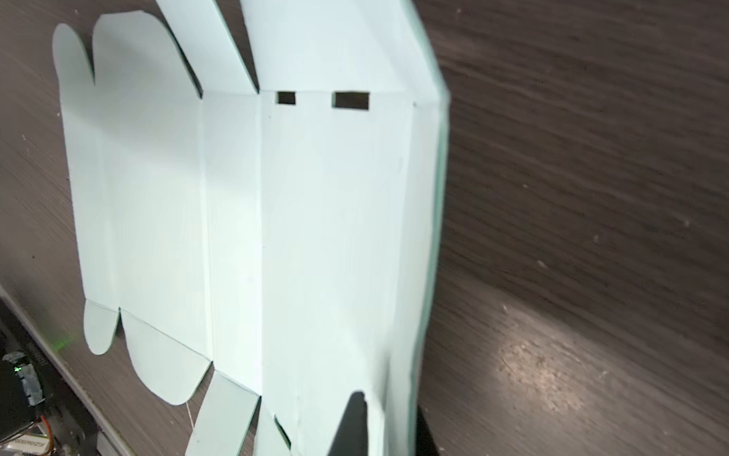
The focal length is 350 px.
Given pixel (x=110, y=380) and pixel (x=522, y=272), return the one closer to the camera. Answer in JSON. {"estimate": "pixel (x=522, y=272)"}
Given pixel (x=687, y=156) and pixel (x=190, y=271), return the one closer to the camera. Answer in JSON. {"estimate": "pixel (x=687, y=156)"}
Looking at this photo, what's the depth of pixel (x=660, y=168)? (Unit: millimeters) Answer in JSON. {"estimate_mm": 90}
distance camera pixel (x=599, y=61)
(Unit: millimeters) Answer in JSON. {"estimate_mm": 92}
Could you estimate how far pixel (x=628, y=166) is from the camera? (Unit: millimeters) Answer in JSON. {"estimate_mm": 94}
